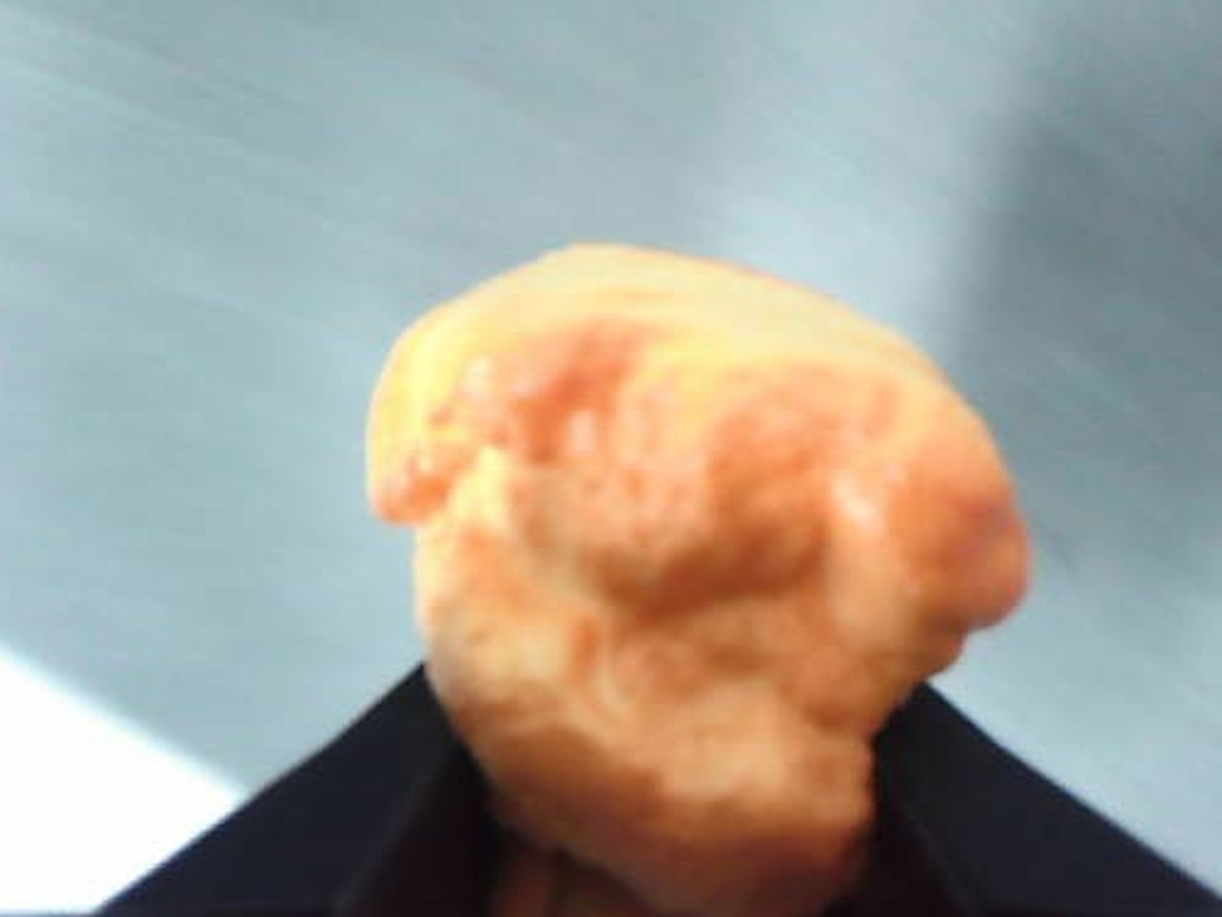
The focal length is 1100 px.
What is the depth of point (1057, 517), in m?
0.209
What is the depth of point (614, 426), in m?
0.078
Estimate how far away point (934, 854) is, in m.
0.072
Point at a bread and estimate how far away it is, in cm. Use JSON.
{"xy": [685, 575], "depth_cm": 7.4}
